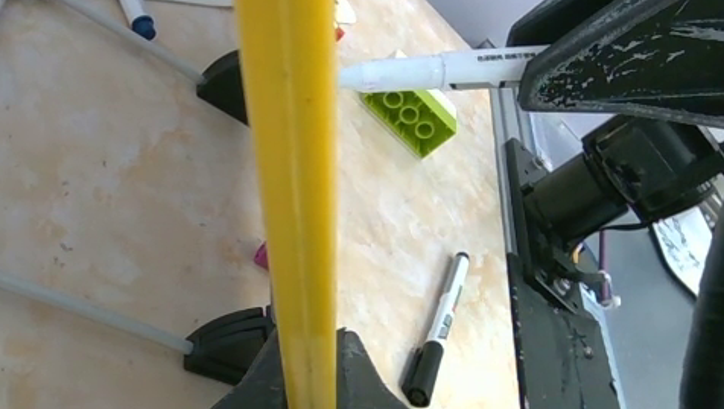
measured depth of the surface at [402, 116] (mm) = 476
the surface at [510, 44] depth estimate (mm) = 183
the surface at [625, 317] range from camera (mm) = 626
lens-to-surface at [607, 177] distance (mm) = 526
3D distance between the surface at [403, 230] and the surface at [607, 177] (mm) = 207
